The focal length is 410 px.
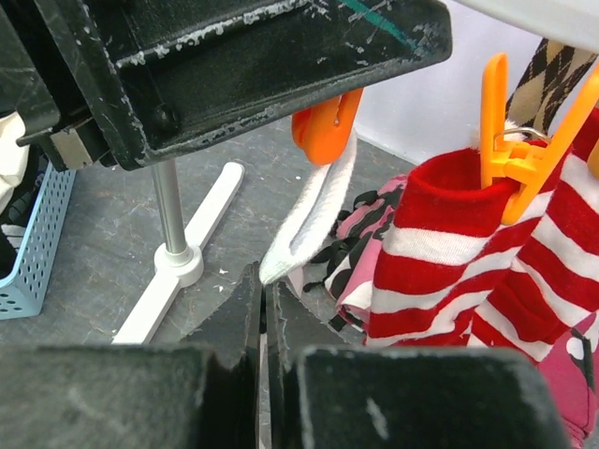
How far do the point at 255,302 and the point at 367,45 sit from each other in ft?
0.235

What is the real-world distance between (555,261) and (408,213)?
117mm

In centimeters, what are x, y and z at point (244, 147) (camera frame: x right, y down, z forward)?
(-9.2, -12.8, 66.6)

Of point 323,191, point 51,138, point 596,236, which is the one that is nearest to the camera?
point 51,138

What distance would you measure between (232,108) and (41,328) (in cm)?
44.6

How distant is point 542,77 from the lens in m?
0.332

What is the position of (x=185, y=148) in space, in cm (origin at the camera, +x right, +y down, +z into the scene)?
(-3.0, -2.0, 10.3)

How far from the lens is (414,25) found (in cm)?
10.6

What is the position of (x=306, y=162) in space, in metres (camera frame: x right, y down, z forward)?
(0.010, -0.100, 0.653)

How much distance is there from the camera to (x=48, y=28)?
3.20 inches

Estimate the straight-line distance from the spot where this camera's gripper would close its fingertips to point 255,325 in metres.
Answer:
0.060

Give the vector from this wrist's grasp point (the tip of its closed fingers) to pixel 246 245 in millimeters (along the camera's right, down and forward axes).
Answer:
(-58, 10, 382)

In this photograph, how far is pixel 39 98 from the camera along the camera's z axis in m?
0.087

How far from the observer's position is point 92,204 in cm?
55.9

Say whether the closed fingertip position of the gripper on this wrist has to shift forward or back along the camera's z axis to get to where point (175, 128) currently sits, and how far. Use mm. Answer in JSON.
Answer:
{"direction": "back", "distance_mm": 45}

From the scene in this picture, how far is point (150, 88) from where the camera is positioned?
98 millimetres

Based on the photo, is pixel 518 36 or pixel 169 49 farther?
pixel 518 36

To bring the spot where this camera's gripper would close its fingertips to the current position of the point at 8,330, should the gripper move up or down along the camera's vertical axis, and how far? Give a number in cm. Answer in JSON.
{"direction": "down", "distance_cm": 10.1}

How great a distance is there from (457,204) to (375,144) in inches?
22.64

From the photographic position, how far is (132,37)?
9.1 cm

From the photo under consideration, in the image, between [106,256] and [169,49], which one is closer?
[169,49]

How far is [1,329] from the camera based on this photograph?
42.4 cm

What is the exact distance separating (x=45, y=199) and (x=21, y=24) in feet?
1.508

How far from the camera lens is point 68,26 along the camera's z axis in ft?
0.266

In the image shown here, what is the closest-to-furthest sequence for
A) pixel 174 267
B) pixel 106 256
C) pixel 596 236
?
pixel 596 236, pixel 174 267, pixel 106 256

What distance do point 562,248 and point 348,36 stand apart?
17.2cm

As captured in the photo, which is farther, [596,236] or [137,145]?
[596,236]
